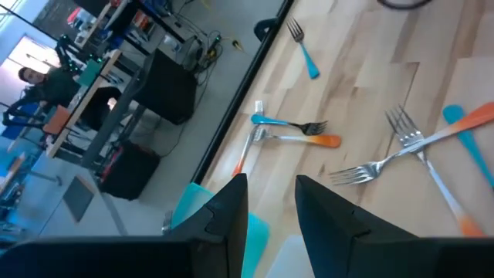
Question: Give me the side offset to the handle at pixel <453, 113>, measured from the fingertips. Answer in inches. Tell me briefly.
Answer: Close to 9.5 in right.

Question: How far away from the viewer does the handle at pixel <453, 113> sit? Answer in inches. Tell me briefly.
Answer: Maybe 12.0 in.

